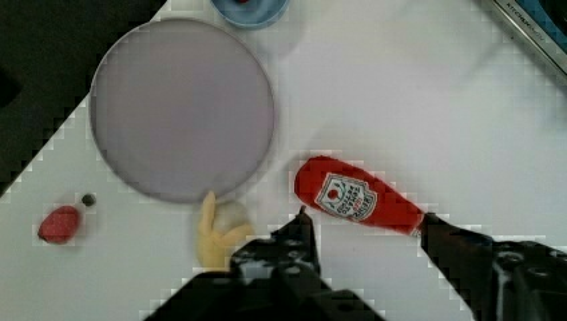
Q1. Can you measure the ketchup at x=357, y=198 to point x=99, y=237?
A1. 0.354 metres

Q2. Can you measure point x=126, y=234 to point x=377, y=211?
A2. 0.341 metres

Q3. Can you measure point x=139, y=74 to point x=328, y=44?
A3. 0.255 metres

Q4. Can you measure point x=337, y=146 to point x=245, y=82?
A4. 0.152 metres

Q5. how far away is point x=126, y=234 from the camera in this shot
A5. 0.568 metres

